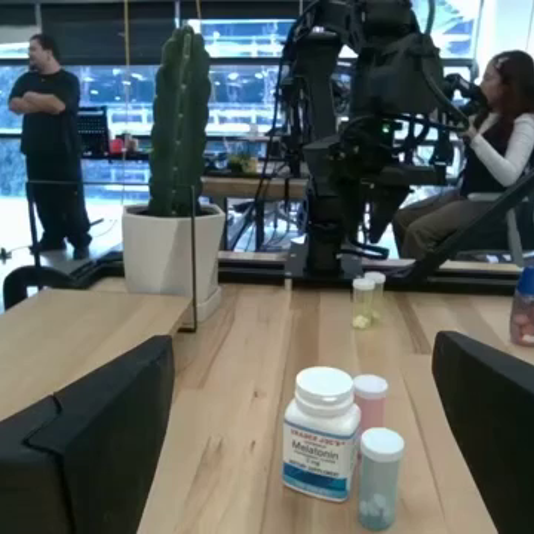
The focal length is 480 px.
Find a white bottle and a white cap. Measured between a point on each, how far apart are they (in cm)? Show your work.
White bottle: pixel (322, 413), depth: about 31.2 cm
White cap: pixel (381, 442), depth: about 29.8 cm
Offset across the image: about 3.8 cm
Depth offset = 31.2 - 29.8 = 1.4 cm
Distance = sqrt(offset across the image^2 + depth offset^2) = sqrt(3.8^2 + 1.4^2) = 4.0 cm
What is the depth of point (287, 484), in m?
0.34
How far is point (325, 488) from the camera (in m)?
0.33
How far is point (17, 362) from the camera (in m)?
0.43
